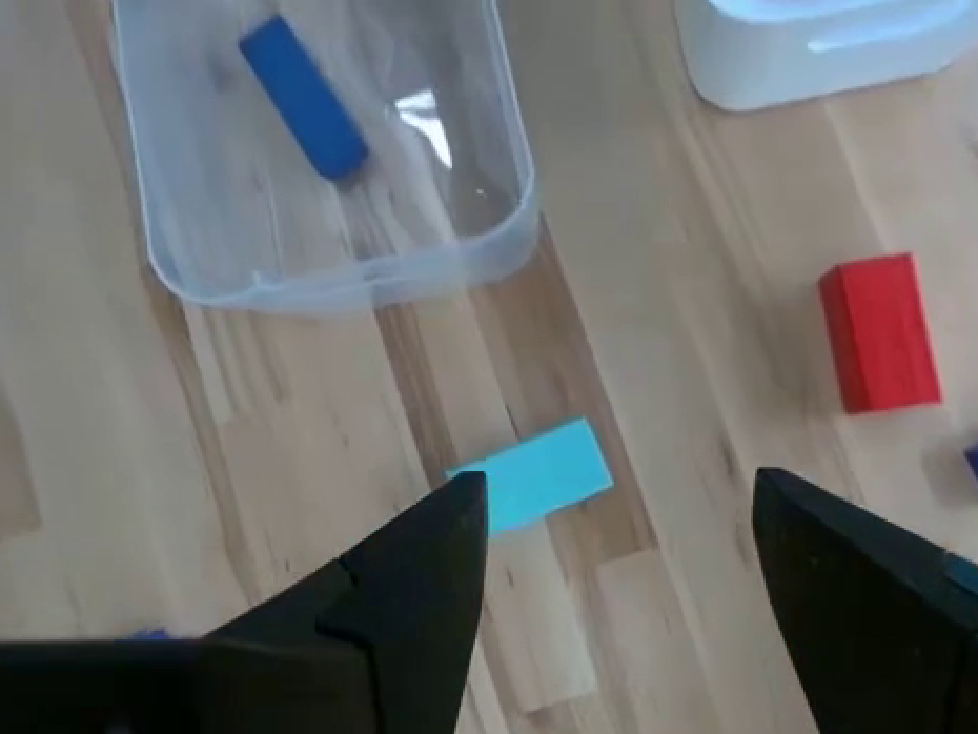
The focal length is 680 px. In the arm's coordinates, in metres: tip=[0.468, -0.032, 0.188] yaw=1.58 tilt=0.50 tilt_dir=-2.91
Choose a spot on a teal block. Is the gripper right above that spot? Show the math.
Teal block: pixel (547, 472)
Spot straight below the gripper: (642, 480)
Gap right in the image ≈ -0.037 m
Gap up in the image ≈ 0.003 m
Image right, in the arm's axes = (cos(yaw), sin(yaw)) = (cos(1.58), sin(1.58)) = (-0.009, 1.000)
Image up, in the arm's axes = (-sin(yaw), cos(yaw)) = (-1.000, -0.009)
Move = gap right · image right + gap up · image up = -0.037 · (-0.009, 1.000) + 0.003 · (-1.000, -0.009) = (-0.003, -0.037) m
New position = tip + move = (0.468, -0.032) + (-0.003, -0.037) = (0.465, -0.069) m
Distance to move = √((-0.003)² + (-0.037)²) = 0.037 m
Lined up (within 0.02 m)? 0.037 ≥ 0.02, so no
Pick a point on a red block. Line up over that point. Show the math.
Red block: pixel (871, 291)
Spot straight below the gripper: (642, 480)
Gap right in the image ≈ 0.091 m
Gap up in the image ≈ 0.074 m
Image right, in the arm's axes = (cos(yaw), sin(yaw)) = (cos(1.58), sin(1.58)) = (-0.009, 1.000)
Image up, in the arm's axes = (-sin(yaw), cos(yaw)) = (-1.000, -0.009)
Move = gap right · image right + gap up · image up = 0.091 · (-0.009, 1.000) + 0.074 · (-1.000, -0.009) = (-0.075, 0.090) m
New position = tip + move = (0.468, -0.032) + (-0.075, 0.090) = (0.393, 0.058) m
Distance to move = √((-0.075)² + 0.090²) = 0.117 m
Already lined up (within 0.02 m)? 0.117 ≥ 0.02, so no
